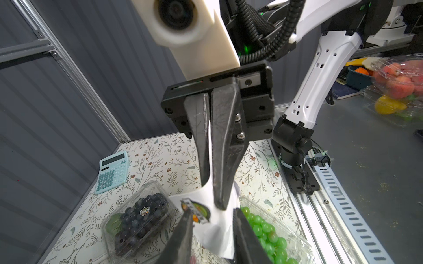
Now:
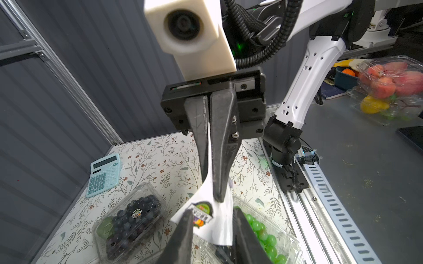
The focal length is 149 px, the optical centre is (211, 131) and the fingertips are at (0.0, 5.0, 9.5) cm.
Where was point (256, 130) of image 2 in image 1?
[265, 130]
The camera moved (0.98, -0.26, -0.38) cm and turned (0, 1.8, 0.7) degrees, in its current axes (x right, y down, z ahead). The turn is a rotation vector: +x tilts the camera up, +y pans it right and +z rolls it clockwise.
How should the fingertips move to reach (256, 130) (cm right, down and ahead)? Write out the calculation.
Same point in image 1: (265, 130)
Lens distortion: small
With the camera's turn undone = (265, 130) rotated by (0, -1.8, -0.7) degrees = (260, 129)
Disparity in x = 260 - 256 = 4 px, too small to triangulate
Estimated depth ≈ 16.5 cm
Right of the camera = (x - centre x) × depth / focal length = (256 - 211) × 16.5 / 149 = 5.0 cm
Down from the camera = (y - centre y) × depth / focal length = (130 - 131) × 16.5 / 149 = -0.1 cm
Offset = (right, down, depth) - fingertips = (5.0, -0.1, 16.5) - (0.0, 5.0, 9.5) = (5.0, -5.1, 7.0) cm
Would closing now pinch that exact spot? no
